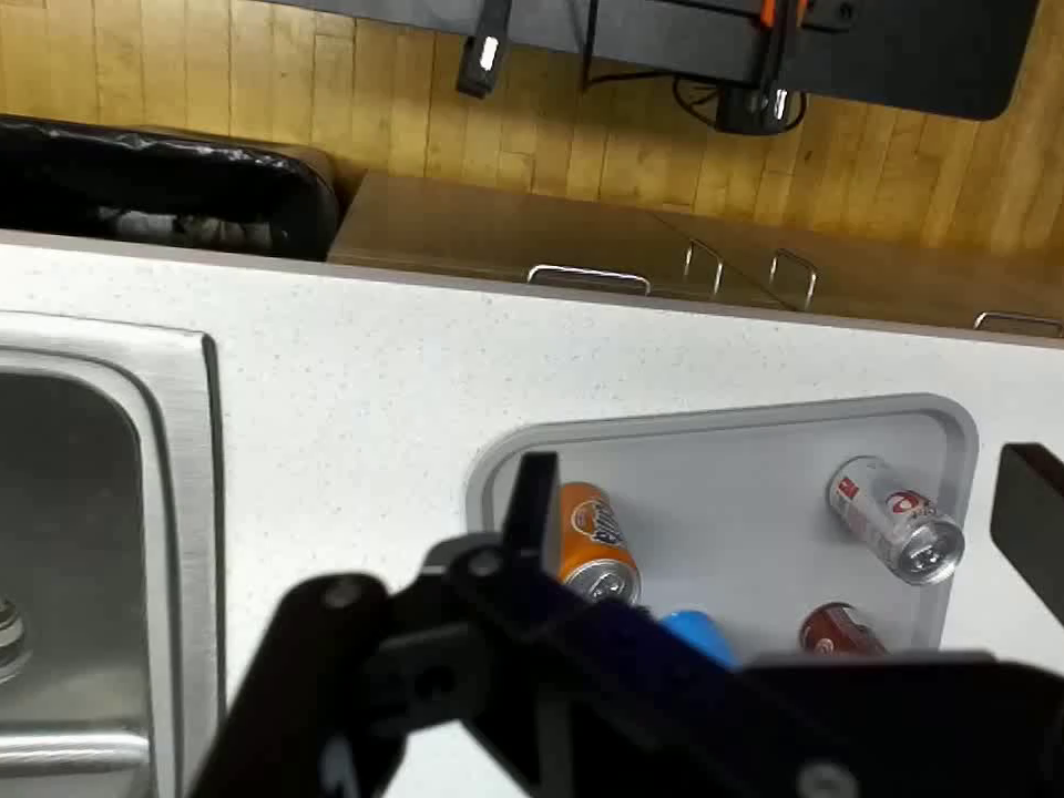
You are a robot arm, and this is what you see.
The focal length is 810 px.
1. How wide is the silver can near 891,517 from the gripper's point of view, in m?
Roughly 0.052m.
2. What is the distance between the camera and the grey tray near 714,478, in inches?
Around 24.9in.
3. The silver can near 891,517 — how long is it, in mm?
Roughly 115mm.
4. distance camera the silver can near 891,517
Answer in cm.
I'd estimate 58.3cm.
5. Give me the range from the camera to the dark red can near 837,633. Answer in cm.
It's 68.5cm away.
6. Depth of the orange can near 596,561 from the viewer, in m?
I'd say 0.509m.
